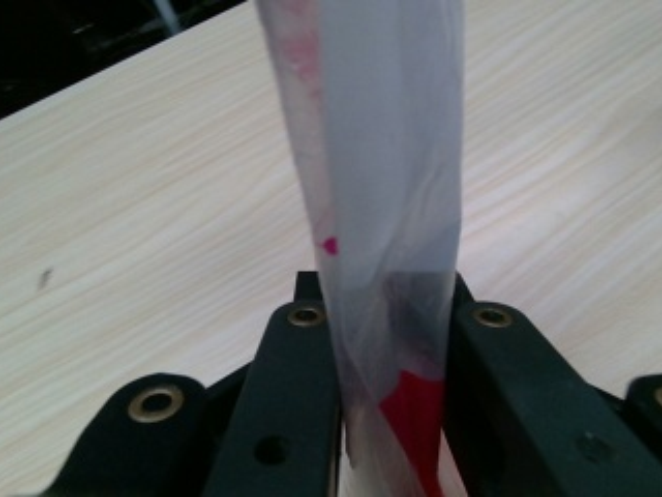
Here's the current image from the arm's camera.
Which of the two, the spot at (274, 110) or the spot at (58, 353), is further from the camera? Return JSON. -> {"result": "spot at (274, 110)"}
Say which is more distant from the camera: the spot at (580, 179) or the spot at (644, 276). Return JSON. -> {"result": "spot at (580, 179)"}
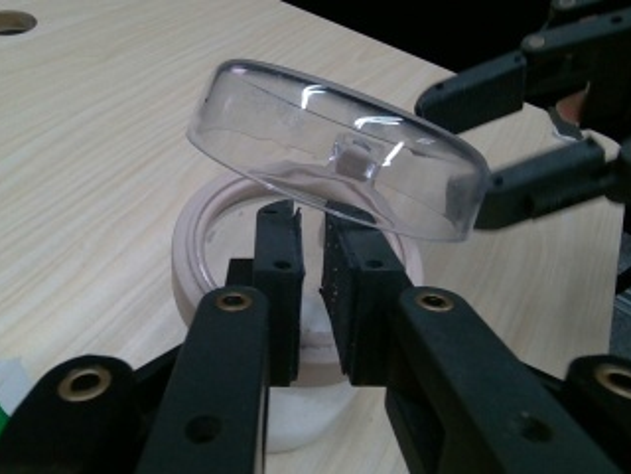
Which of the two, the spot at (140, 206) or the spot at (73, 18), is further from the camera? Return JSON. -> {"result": "spot at (73, 18)"}
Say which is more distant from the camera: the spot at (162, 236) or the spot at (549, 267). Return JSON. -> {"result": "spot at (549, 267)"}
